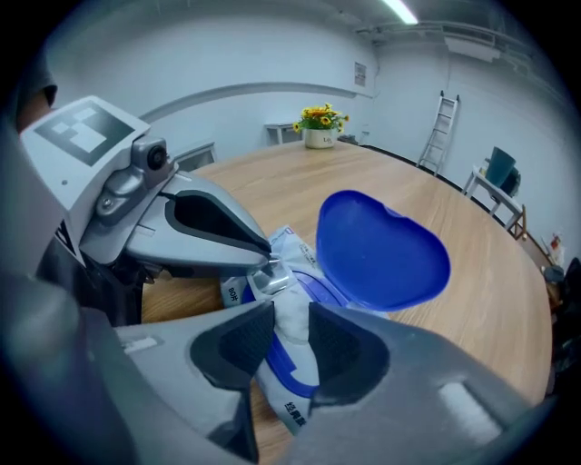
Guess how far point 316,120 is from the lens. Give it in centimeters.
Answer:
43.2 centimeters
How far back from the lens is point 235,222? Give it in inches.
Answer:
4.4 inches
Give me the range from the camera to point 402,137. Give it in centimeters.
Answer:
234.9 centimeters
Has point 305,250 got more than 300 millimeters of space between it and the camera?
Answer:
No
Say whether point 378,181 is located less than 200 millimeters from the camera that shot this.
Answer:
No
